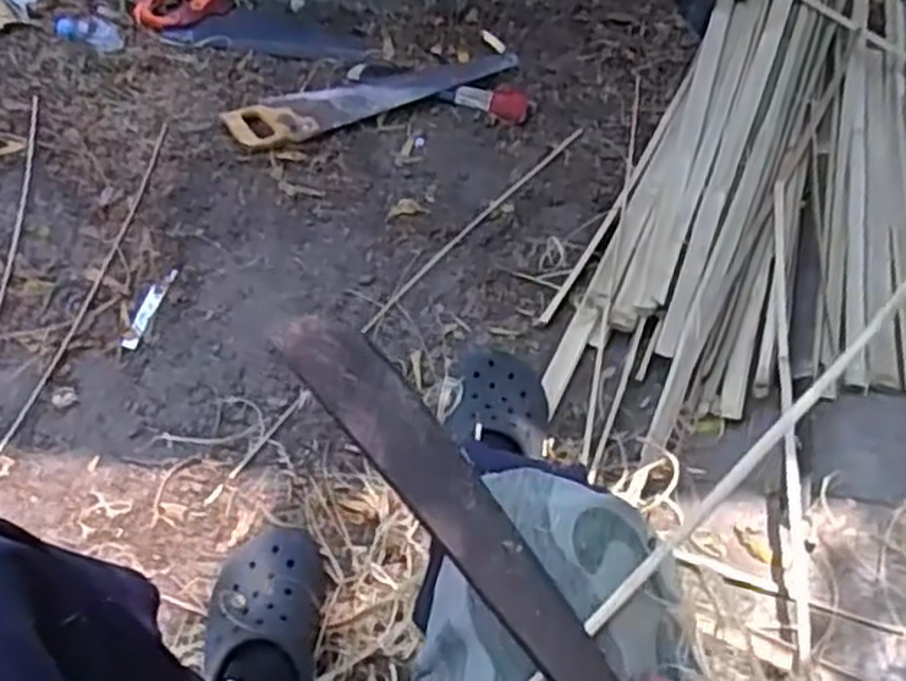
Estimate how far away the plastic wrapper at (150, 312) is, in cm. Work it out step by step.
Opposite edges: (171, 269), (126, 350)
Real size ≈ 13.3 cm
Apparent size = √((171 - 126)² + (350 - 269)²) = 93 px
Focal length ≈ 890 px
Depth = focal length · real size / apparent size = 890 · 13.3 / 93 = 127.3 cm
